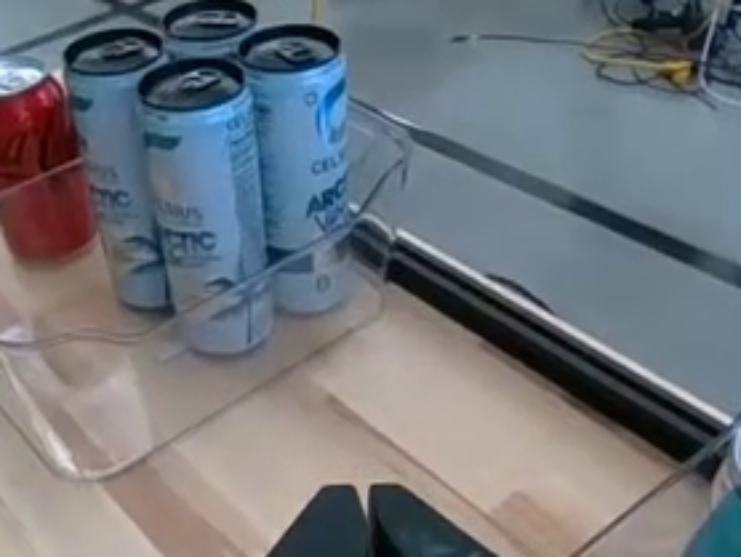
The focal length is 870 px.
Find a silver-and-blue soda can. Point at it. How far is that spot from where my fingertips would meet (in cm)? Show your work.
Where the fingertips would meet: at (360, 520), depth ≈ 10.9 cm
Silver-and-blue soda can: at (291, 54), depth ≈ 44.0 cm
Forward = object depth - fingertip depth = 44.0 - 10.9 = 33.1 cm
Right of the fingertips ≈ -0.2 cm
Down from the fingertips ≈ -17.9 cm
Total distance = √(forward² + right² + down²) = √(33.1² + (-0.2)² + (-17.9)²) = 37.6 cm
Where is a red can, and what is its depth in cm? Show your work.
Location: (17, 121)
Edges: (2, 56), (49, 258)
Size in the image = √((49 - 2)² + (258 - 56)²) = 207 px
True size ≈ 13.1 cm
Distance = focal length · true size / size in the image = 870 · 13.1 / 207 = 55.1 cm
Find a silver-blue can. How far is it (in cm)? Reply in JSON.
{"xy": [107, 59], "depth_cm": 45.3}
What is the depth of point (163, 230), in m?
0.464
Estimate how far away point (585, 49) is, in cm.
268.3
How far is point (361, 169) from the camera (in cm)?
50.8
